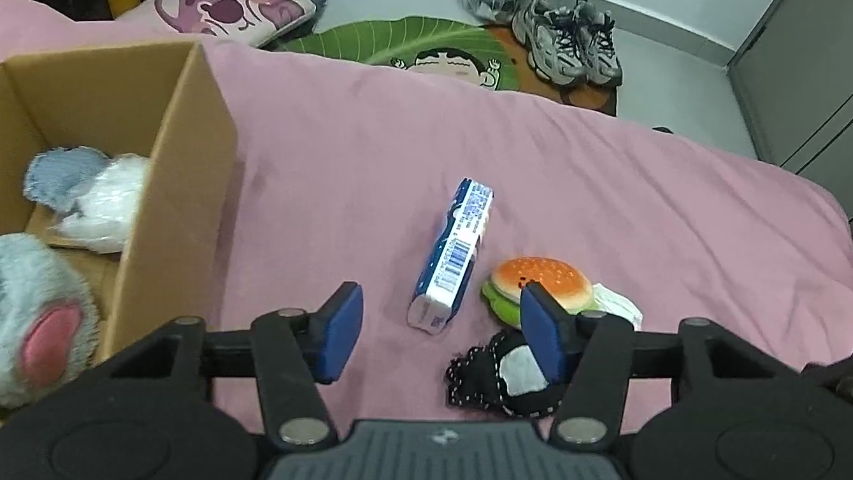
Would the blue tissue pack be narrow enough for fingers opened to 4.2 cm? Answer: Yes
to bring the pink cushion at (232, 6) to the blue-and-white plush, closer to camera or farther from camera? Answer: Closer
which way does the pink cushion at (232, 6) move in the image to get to the blue tissue pack, up or down? Answer: Down
Which direction, right or left, gets the blue tissue pack over to the blue-and-white plush? Answer: Left
In camera-relative terms, what left/right, up/down and forward/back movement carries the blue tissue pack at (451, 258) to the position of the cardboard box at (193, 162)? Measure in centimetres. Answer: Left: 12.0 cm, then up: 4.6 cm, then back: 2.9 cm
For a robot that picked up the blue tissue pack, which way would it carry it to reach the pink cushion at (232, 6), left or right in the frame? Answer: Left
From the pink cushion at (232, 6), is the blue-and-white plush down or up in the frame? Answer: Down
